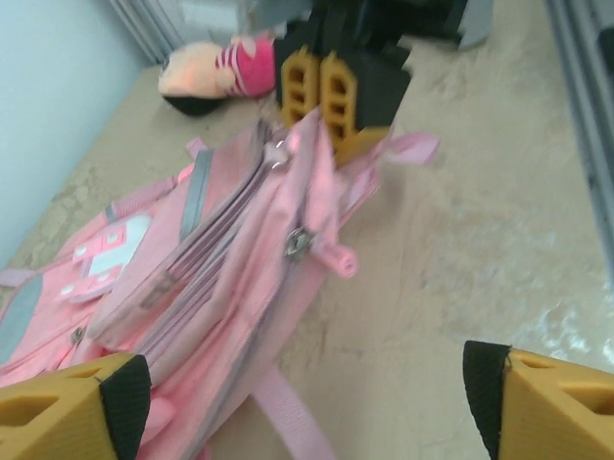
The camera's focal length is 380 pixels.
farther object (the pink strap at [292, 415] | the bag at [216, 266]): the pink strap
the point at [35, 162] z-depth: 63.0cm
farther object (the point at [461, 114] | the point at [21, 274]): the point at [21, 274]
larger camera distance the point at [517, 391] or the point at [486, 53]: the point at [486, 53]
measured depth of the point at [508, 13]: 49.6cm
